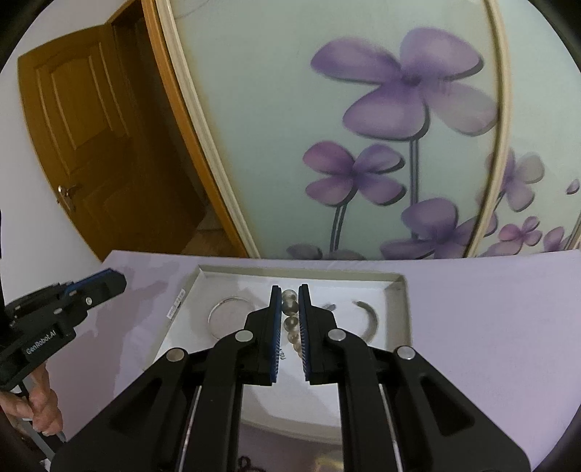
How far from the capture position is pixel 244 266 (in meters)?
0.31

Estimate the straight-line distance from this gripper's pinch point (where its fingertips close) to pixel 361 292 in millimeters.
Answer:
159

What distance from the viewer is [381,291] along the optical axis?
25.3 centimetres

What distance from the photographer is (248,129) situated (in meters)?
0.53

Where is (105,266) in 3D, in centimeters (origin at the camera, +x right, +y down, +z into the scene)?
(-49.8, 8.2, 44.7)

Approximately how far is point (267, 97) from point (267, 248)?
53.8 centimetres

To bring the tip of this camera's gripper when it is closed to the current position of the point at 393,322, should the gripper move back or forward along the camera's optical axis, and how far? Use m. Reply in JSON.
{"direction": "forward", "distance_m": 0.090}

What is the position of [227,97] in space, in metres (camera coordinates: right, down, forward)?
(-0.160, -0.353, 0.479)

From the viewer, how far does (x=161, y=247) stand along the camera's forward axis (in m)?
1.49

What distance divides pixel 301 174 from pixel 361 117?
0.22m

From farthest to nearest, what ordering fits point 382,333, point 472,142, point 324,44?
point 472,142 > point 324,44 > point 382,333

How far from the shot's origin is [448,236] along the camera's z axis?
605 mm

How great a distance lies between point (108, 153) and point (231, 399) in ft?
5.16

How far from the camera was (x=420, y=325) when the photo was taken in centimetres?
20.9

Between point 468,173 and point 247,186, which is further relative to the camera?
point 247,186

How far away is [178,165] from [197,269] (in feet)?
5.58

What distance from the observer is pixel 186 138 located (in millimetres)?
552

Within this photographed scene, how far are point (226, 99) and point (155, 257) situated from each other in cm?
42.1

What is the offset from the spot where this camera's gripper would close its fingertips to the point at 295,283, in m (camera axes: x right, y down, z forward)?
(0.006, 0.025, 0.159)

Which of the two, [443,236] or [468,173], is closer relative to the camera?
[468,173]

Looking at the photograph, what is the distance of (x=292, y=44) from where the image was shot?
36.2 cm

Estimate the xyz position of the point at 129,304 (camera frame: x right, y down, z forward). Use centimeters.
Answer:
(-30.2, 13.0, 32.8)

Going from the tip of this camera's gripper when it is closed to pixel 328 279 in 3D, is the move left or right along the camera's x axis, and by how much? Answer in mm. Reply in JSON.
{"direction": "right", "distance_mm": 46}

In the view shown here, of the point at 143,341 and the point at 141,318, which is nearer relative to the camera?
the point at 143,341

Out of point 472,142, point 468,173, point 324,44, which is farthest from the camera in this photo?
point 468,173

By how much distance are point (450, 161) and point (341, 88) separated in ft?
1.10

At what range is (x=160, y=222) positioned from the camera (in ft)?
4.88
